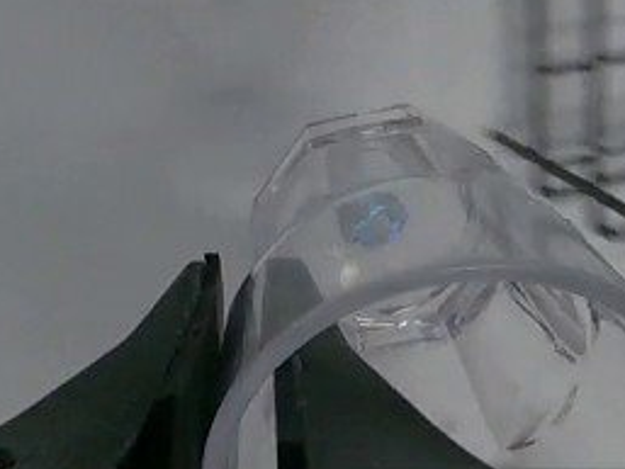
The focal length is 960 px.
[request] Hey, which is nearer the camera, point [541, 91] or point [49, 348]?
[reply] point [49, 348]
[request] Hey, which is nearer the camera, point [258, 81] or point [190, 443]?
[reply] point [190, 443]
[request] Hey, which is nearer the camera, point [103, 241] or point [300, 324]?
[reply] point [300, 324]
[request] Tell me the distance from the viewpoint to point [134, 309]. Measure in m. Roughly is fine. Leave out the unit.
[reply] 0.27
